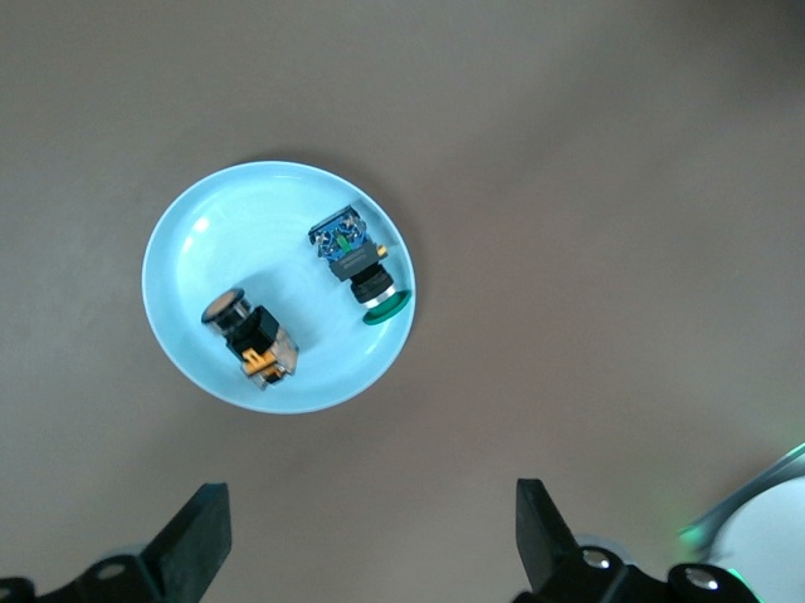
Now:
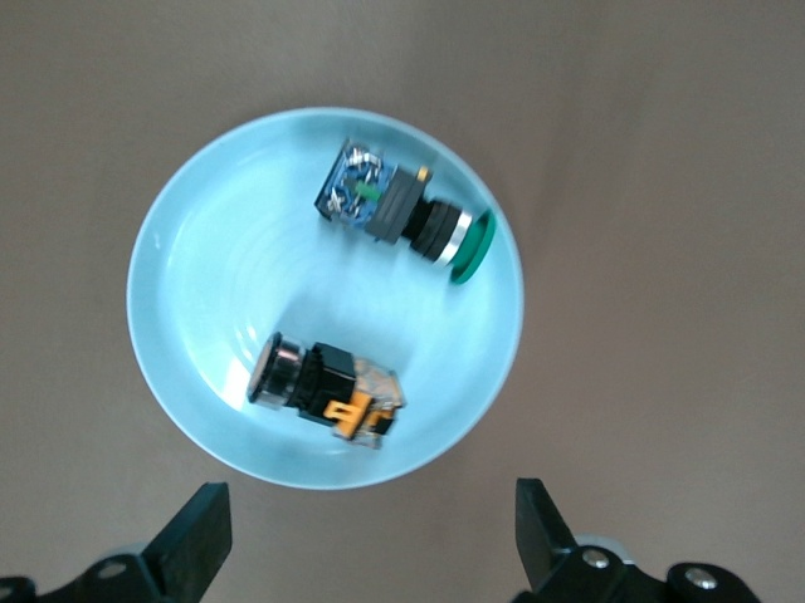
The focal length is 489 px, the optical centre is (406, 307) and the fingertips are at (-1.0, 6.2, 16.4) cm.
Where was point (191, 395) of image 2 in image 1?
[164, 294]
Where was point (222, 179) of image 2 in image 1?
[262, 177]
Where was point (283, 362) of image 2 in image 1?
[236, 312]
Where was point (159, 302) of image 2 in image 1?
[177, 225]
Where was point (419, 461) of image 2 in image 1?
[281, 409]
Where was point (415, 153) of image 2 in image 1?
[386, 235]
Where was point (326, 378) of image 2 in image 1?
[256, 334]
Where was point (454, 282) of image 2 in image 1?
[365, 321]
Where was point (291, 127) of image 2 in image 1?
[320, 176]
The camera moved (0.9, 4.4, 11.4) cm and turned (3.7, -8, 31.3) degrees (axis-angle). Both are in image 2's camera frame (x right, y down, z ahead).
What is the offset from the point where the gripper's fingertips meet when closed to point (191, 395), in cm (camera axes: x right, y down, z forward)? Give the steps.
In image 1: (164, 294)
Lens distortion: small
Without the rotation = (164, 294) rotated by (-3.7, 8, -31.3) degrees = (274, 428)
Disparity in x = 274 - 191 = 83 px
Pixels from centre = 274 - 406 = -132 px
Depth = (focal length · move right - pixels from centre · move ahead) / disparity = (489 · 0.9 - (-132) · 11.4) / 83 = (440.1 - (-1504.8)) / 83 = 1944.9 / 83 = 23.4 cm
Right of the camera = (x - centre x) · depth / focal length = (191 - 406) · 23.4 / 489 = -10.3 cm
Down from the camera = (y - centre y) · depth / focal length = (395 - 307) · 23.4 / 489 = 4.2 cm
Offset = (right, down, depth) - fingertips = (-10.3, 4.2, 23.4) - (-1.0, 6.2, 16.4) = (-9.3, -2.0, 7.0) cm
Between the fingers? no
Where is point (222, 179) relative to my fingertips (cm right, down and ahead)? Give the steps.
In image 1: (262, 177)
Lens distortion: small
Without the rotation = (262, 177) rotated by (-3.7, 8, -31.3) degrees = (296, 284)
Disparity in y = 284 - 179 = 105 px
Pixels from centre = 284 - 307 = -23 px
Depth = (focal length · move down - pixels from centre · move ahead) / disparity = (489 · 4.4 - (-23) · 11.4) / 105 = (2151.6 - (-262.2)) / 105 = 2413.8 / 105 = 23.0 cm
Right of the camera = (x - centre x) · depth / focal length = (222 - 406) · 23.0 / 489 = -8.7 cm
Down from the camera = (y - centre y) · depth / focal length = (179 - 307) · 23.0 / 489 = -6.0 cm
Offset = (right, down, depth) - fingertips = (-8.7, -6.0, 23.0) - (-1.0, 6.2, 16.4) = (-7.7, -12.2, 6.6) cm
Between the fingers? no
